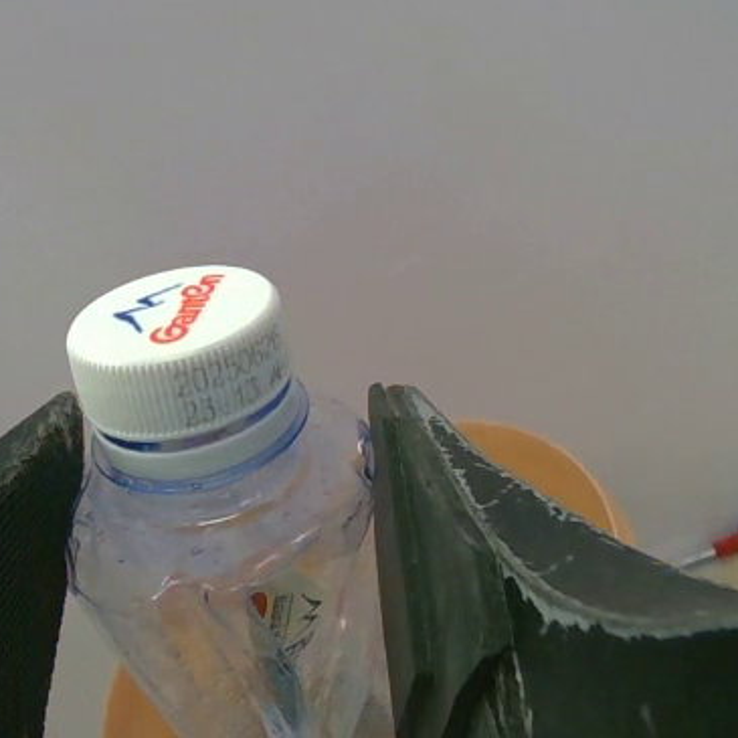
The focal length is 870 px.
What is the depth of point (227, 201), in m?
0.527
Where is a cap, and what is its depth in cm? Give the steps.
Location: (176, 342)
Edges: (73, 371), (285, 336)
Size in the image = sqrt((285 - 73)^2 + (371 - 336)^2) = 215 px
Actual size: about 3.1 cm
Depth = focal length * actual size / size in the image = 870 * 3.1 / 215 = 12.5 cm
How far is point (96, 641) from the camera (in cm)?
61.8
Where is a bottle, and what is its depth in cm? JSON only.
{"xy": [223, 555], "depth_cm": 12.3}
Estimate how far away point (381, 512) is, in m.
0.122
